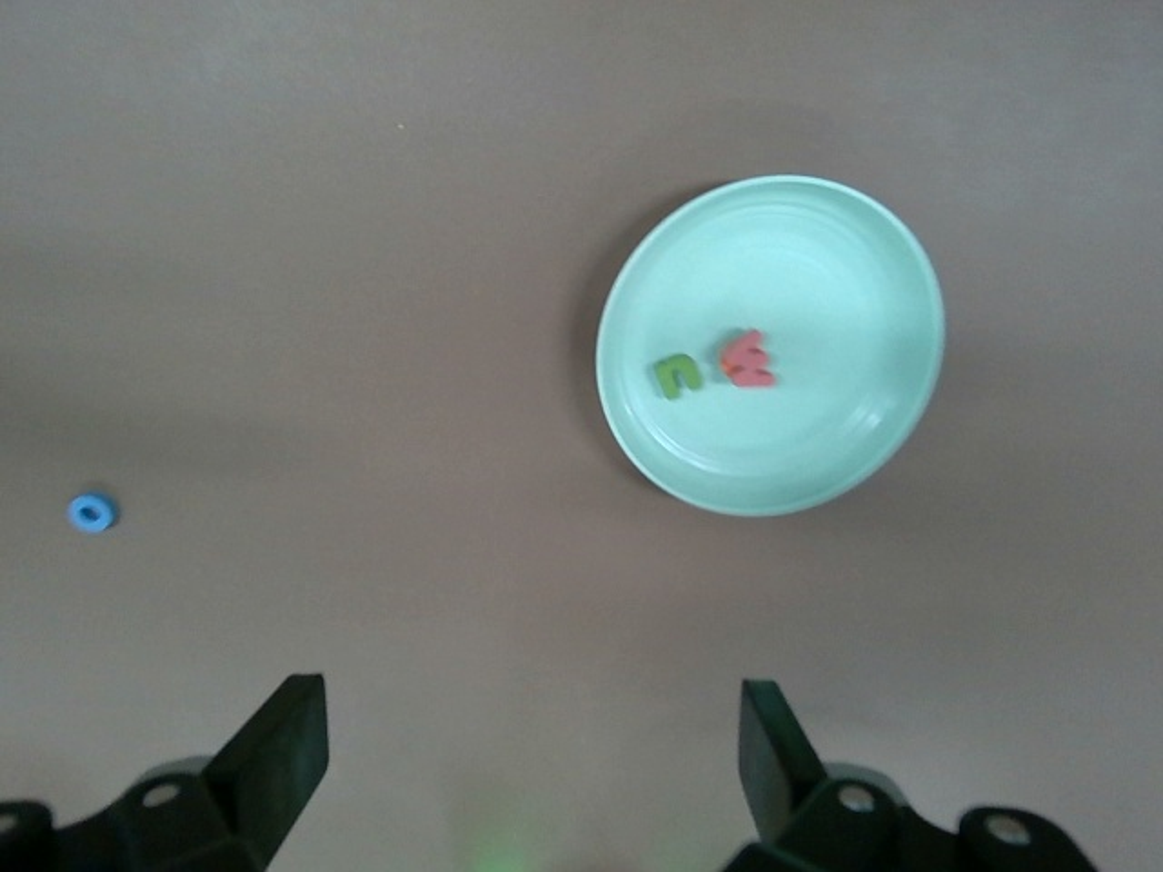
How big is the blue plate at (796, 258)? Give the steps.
True size ≈ 19.7 cm
Edge pixels: (598, 346), (942, 346)
Size in the image = 942 − 598 = 344 px
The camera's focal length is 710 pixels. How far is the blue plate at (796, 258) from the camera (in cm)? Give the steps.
Depth = focal length × true size ÷ size in the image = 710 × 19.7 ÷ 344 = 40.7 cm
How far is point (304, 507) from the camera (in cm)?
45.3
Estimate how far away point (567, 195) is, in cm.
38.9
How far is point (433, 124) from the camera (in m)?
0.374
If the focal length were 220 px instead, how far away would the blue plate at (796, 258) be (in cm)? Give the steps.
Depth = focal length × true size ÷ size in the image = 220 × 19.7 ÷ 344 = 12.6 cm
